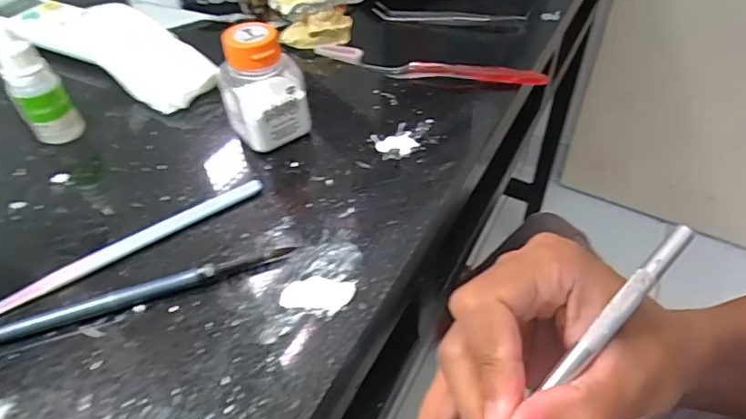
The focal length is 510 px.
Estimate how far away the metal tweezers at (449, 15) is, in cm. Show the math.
Edges: (371, 7), (527, 20)
Real span parallel to the image plane ≈ 15.2 cm
Apparent span = √((527 − 371)² + (20 − 7)²) = 157 px
Depth = focal length × real span / apparent span = 510 × 15.2 / 157 = 49.4 cm
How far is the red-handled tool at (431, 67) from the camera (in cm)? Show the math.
Edges: (314, 52), (546, 84)
Real span parallel to the image plane ≈ 19.4 cm
Apparent span = √((546 − 314)² + (84 − 52)²) = 234 px
Depth = focal length × real span / apparent span = 510 × 19.4 / 234 = 42.3 cm
